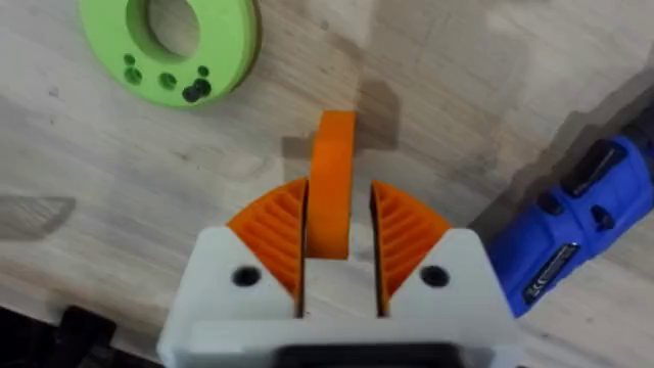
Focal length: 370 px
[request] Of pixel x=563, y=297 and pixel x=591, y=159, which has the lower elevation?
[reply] pixel x=563, y=297
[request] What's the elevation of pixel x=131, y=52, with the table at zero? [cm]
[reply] 2.0 centimeters
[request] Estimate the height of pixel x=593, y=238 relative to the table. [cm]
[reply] 4.0 centimeters
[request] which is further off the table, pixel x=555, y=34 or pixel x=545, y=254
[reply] pixel x=545, y=254
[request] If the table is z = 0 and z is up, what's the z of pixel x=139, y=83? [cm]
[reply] 1.7 centimeters
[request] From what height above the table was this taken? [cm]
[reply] 21.7 centimeters
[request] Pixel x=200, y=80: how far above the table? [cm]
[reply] 2.0 centimeters
